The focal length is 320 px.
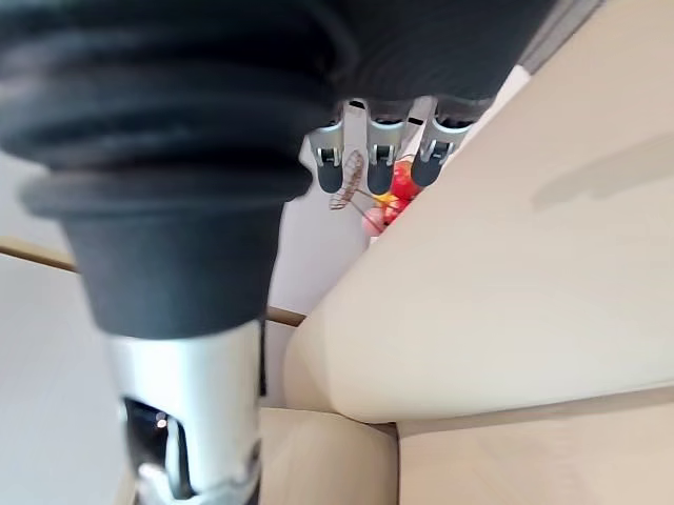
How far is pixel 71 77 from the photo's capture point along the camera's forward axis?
0.142ft

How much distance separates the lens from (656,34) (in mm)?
166

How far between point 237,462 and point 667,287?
9.62 inches

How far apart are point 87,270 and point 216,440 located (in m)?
0.045

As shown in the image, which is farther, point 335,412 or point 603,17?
point 335,412

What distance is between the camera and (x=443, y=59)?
0.063m

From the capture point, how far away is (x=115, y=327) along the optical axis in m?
0.064

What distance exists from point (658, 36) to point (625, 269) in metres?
0.131

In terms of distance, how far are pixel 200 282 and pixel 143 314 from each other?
12 millimetres

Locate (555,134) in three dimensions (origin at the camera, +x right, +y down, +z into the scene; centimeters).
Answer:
(15.6, -8.9, 21.8)

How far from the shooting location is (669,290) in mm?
181

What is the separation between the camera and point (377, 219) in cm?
86.3

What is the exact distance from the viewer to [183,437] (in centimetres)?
6.9

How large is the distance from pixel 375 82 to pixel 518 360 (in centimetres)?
27.1

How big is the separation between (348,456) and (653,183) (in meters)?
0.479

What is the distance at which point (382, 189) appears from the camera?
0.636 feet

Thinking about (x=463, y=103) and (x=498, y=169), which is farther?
(x=498, y=169)

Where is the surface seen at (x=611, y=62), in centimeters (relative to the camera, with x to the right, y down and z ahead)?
(17.4, -12.4, 19.1)

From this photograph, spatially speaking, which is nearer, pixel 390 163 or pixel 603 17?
pixel 390 163

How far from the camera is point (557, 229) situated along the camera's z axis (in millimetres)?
212

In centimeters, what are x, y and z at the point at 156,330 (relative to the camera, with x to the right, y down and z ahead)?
(-3.4, 1.3, 6.2)

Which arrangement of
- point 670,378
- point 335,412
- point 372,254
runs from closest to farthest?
1. point 670,378
2. point 372,254
3. point 335,412

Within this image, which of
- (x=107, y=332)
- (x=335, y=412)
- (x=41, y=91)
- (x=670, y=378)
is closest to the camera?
(x=41, y=91)
